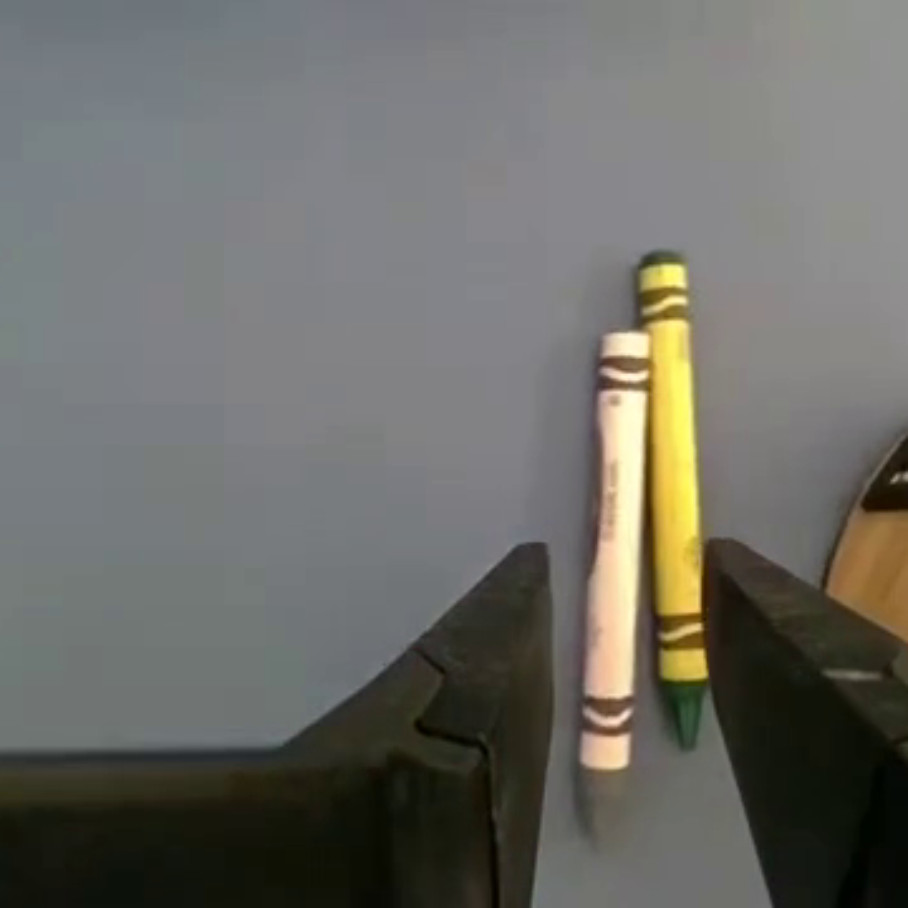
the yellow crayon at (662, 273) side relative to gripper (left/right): right
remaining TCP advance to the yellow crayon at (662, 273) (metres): 0.060
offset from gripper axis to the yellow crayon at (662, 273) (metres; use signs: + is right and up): [0.011, 0.033]
